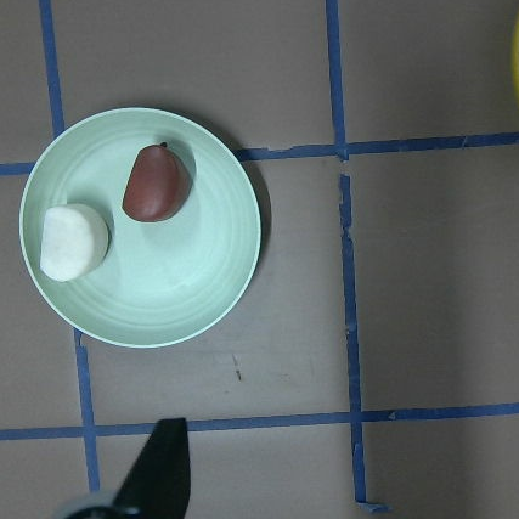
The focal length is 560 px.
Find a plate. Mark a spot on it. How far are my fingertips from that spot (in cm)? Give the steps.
Where the fingertips would meet: at (356, 431), depth ≈ 16.0 cm
Plate: at (164, 282), depth ≈ 49.2 cm
Forward = object depth - fingertip depth = 49.2 - 16.0 = 33.2 cm
Right of the fingertips ≈ -14.2 cm
Down from the fingertips ≈ -1.1 cm
Distance = sqrt(forward^2 + right^2 + down^2) = sqrt(33.2^2 + (-14.2)^2 + (-1.1)^2) = 36.1 cm
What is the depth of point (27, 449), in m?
0.512
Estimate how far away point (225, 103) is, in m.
0.480
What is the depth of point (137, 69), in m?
0.479
